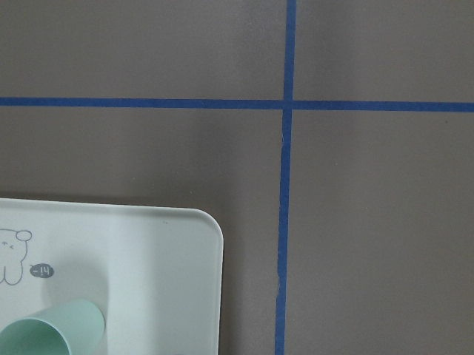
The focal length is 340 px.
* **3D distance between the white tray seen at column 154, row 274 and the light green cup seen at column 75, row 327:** 9 cm
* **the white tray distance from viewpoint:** 37 cm
